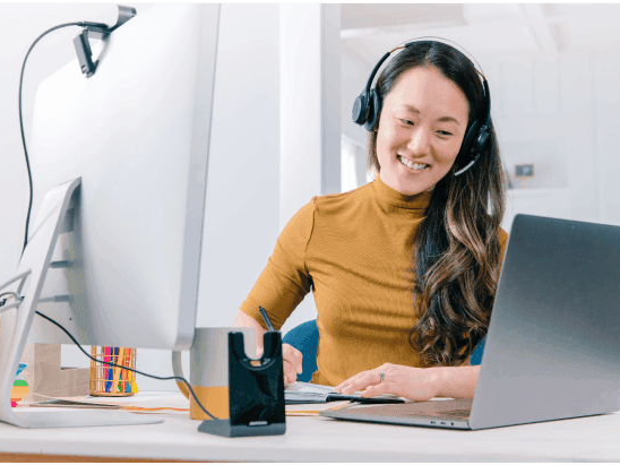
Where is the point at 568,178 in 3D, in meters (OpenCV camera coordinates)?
(2.05, -0.43, 4.96)

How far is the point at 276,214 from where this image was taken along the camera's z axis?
106 inches

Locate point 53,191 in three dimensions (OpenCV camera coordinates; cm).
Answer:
(-34, -5, 82)

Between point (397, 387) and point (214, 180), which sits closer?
point (397, 387)

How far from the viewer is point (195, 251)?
0.64 meters

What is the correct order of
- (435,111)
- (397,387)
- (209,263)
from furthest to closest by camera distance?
(209,263) > (435,111) > (397,387)

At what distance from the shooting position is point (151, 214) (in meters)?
0.67

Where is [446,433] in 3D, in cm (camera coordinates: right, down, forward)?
(13, 20, 61)

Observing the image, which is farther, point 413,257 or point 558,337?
point 413,257

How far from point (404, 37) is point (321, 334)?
3842mm

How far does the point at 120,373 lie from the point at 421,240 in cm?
70

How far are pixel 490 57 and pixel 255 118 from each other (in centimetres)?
331

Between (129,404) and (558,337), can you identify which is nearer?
(558,337)

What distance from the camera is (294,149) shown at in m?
2.69

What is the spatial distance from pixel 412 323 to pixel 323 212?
1.13 feet

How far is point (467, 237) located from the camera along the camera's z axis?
132 cm

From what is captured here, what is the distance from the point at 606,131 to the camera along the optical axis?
15.9ft

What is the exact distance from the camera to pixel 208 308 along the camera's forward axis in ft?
8.00

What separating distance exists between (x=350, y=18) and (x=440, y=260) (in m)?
3.03

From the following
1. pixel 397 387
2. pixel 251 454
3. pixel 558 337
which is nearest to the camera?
pixel 251 454

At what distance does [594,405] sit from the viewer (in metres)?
0.81

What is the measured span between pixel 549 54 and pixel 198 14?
504cm

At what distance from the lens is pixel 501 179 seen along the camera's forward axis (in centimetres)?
141
